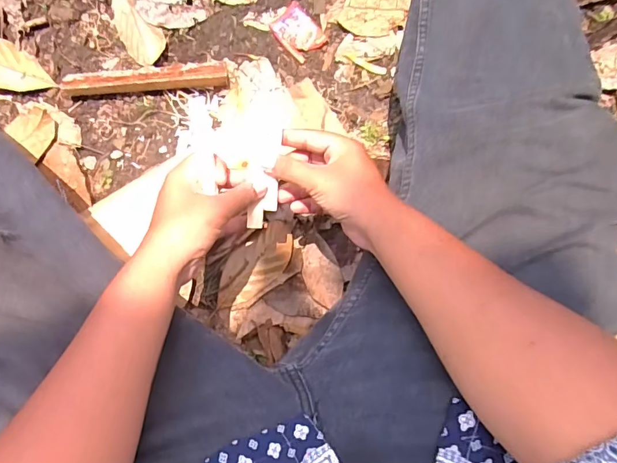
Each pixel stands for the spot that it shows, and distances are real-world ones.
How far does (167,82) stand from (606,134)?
1.606 feet

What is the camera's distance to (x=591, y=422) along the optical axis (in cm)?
26.2

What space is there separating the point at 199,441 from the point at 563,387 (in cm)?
24.5

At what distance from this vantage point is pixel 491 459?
0.320 meters

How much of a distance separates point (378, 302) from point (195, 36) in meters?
0.454

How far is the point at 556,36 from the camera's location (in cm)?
47.1

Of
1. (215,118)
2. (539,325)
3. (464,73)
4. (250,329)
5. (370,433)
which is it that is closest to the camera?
(539,325)

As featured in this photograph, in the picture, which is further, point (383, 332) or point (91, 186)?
point (91, 186)

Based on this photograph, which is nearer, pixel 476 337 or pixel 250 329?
pixel 476 337

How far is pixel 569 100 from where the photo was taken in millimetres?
425

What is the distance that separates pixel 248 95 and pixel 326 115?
0.114 m

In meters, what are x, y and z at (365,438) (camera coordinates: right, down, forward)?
(0.041, 0.154, 0.334)

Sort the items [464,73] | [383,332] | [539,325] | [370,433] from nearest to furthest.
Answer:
[539,325], [370,433], [383,332], [464,73]

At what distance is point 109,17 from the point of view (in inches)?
23.64

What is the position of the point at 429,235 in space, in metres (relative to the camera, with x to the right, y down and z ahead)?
(0.092, 0.003, 0.357)

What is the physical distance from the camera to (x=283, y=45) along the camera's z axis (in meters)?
0.619

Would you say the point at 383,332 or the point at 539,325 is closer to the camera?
the point at 539,325

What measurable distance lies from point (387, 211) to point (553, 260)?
130 mm

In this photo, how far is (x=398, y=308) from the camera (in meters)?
0.398

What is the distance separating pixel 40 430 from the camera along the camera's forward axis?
9.86 inches

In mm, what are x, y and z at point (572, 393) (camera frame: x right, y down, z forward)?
(147, 92, 267)

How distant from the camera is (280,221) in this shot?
0.568 m

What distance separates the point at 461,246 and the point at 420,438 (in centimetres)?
14.3
